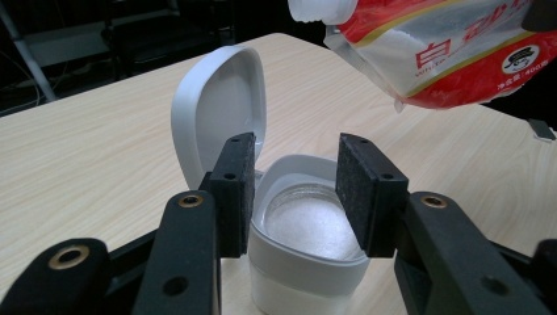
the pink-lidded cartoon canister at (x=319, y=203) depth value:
pink-lidded cartoon canister not visible
lens-to-surface at (x=210, y=72) distance:
11.8 cm
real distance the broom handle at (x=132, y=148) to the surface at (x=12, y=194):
no broom handle visible
